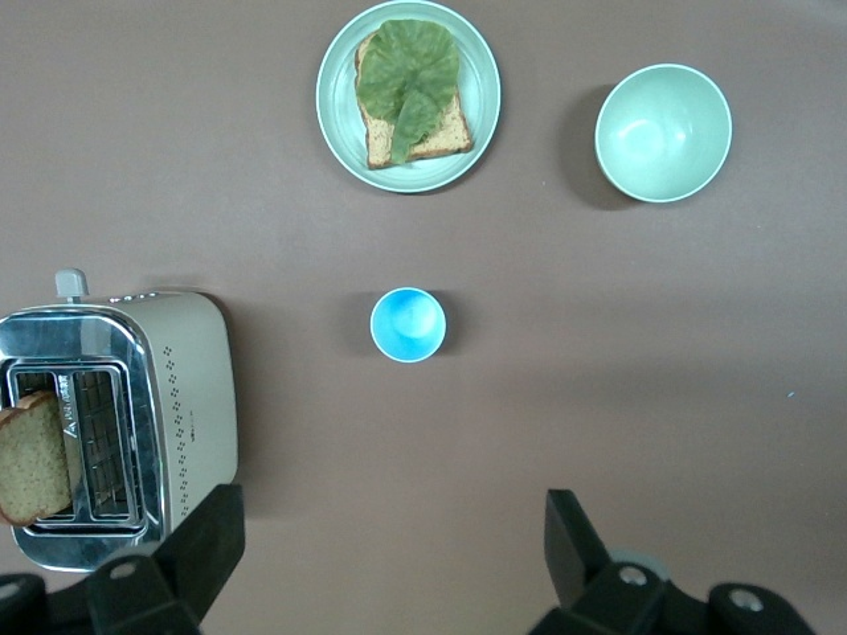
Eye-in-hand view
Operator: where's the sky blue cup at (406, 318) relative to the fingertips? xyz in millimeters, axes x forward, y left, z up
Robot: (428, 14, 68)
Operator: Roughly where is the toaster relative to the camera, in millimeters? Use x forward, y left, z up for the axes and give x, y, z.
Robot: (443, 253, -38)
